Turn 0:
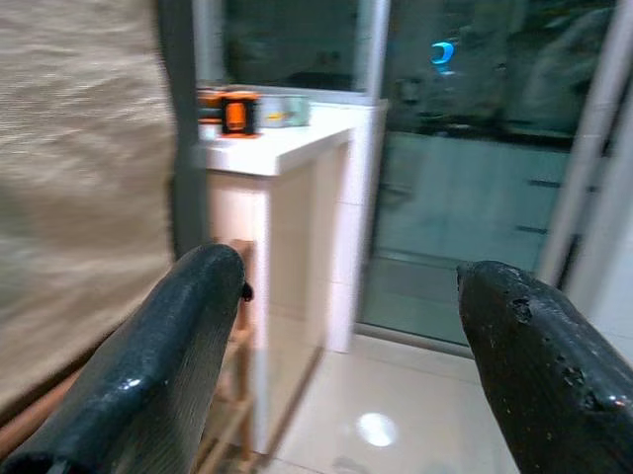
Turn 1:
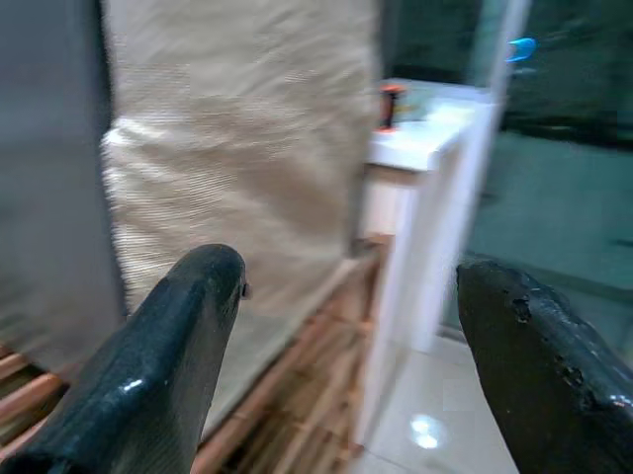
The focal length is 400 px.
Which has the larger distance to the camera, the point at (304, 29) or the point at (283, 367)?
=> the point at (283, 367)
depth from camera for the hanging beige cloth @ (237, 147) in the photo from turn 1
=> around 241 mm
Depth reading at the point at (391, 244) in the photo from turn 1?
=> around 698 mm
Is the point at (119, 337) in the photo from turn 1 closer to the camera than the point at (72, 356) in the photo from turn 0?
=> yes
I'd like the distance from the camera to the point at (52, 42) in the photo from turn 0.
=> around 318 mm
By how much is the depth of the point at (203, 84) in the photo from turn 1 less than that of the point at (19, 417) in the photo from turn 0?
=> 128 mm
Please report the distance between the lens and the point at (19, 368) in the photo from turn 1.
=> around 313 mm
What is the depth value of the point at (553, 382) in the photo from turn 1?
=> around 64 mm
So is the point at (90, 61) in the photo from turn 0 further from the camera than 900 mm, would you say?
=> no
